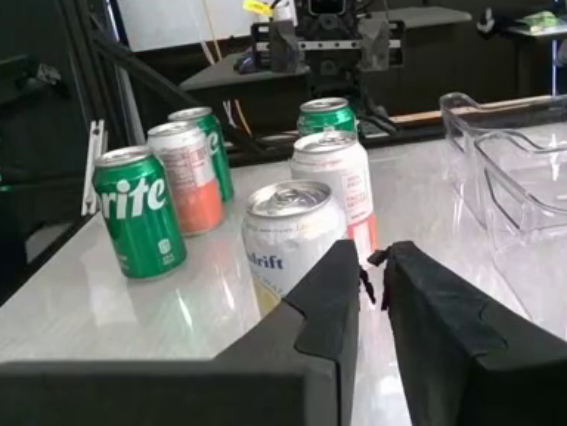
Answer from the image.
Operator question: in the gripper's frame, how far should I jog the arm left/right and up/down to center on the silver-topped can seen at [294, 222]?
0.032 m to the left, 0.066 m down
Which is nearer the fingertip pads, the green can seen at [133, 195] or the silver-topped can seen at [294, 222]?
silver-topped can
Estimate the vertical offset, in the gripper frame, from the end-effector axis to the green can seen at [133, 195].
0.112 m down
